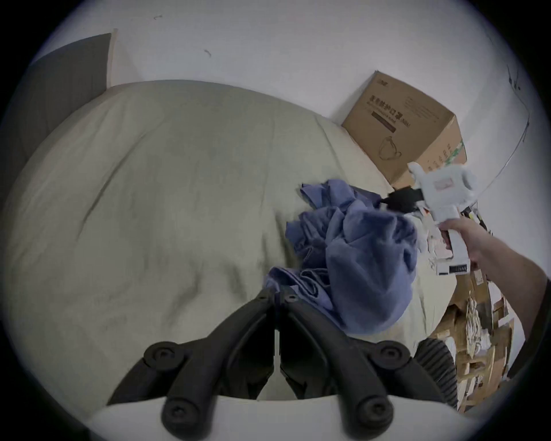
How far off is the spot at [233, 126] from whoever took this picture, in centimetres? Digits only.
35.8
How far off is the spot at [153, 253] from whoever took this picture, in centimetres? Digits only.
14.5
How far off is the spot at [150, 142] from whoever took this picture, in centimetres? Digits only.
22.9
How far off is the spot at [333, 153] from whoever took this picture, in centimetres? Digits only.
49.9
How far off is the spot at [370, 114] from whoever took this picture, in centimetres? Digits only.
72.6
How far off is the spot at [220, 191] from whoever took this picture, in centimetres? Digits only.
22.9
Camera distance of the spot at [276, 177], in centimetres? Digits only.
29.7
